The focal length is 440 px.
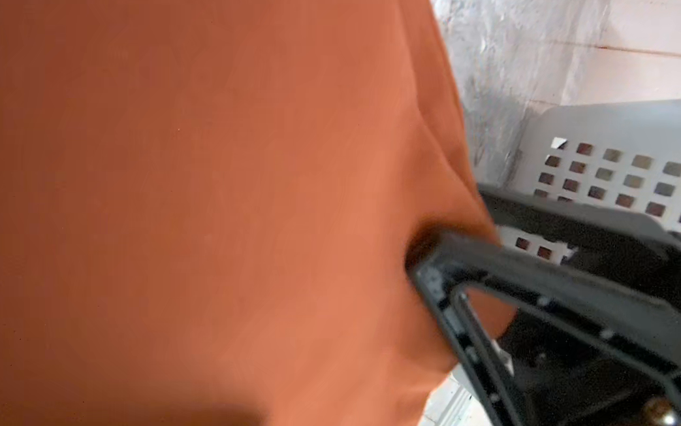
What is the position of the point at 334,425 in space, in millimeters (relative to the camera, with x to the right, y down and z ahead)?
(-3, 58, 129)

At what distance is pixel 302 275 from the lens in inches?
3.75

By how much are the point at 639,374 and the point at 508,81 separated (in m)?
0.141

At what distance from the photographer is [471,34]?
0.510ft

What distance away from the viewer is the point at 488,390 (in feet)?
0.457

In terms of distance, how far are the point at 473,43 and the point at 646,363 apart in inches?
3.98

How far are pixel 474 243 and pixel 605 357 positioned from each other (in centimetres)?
4.3

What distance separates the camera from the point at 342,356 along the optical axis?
0.400 ft

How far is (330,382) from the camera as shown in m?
0.120

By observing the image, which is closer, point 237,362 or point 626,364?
point 237,362

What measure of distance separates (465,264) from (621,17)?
0.565 meters

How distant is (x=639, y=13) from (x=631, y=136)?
0.381m

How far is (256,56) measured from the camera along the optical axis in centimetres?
6.6

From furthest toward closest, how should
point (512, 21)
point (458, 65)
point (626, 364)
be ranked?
point (512, 21) → point (458, 65) → point (626, 364)

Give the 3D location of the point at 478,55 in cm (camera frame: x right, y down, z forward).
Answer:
(4.8, -5.3, 16.9)

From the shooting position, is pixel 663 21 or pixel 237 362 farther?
pixel 663 21

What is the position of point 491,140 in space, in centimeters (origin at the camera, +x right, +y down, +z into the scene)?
(7.2, -3.3, 23.4)

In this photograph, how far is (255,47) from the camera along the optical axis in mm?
66

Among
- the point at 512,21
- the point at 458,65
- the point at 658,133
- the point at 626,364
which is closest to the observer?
the point at 626,364

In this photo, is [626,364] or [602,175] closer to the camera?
[626,364]

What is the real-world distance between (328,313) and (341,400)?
3.4 cm

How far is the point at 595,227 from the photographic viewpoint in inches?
6.33

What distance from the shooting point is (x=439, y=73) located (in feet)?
0.380
